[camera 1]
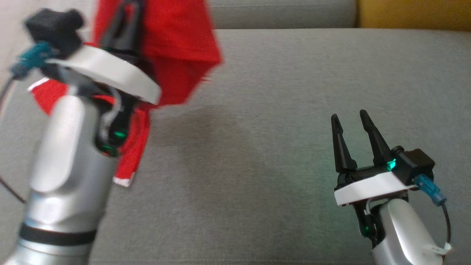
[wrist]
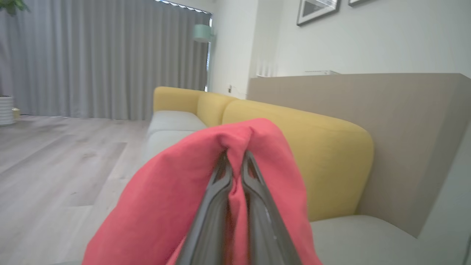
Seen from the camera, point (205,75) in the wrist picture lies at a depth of 358 centimeters.
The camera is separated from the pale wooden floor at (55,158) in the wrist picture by 149 centimeters.
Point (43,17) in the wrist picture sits 245 centimeters from the camera.
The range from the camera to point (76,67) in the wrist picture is 277 centimeters.
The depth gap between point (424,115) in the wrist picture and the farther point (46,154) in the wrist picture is 93 centimeters.
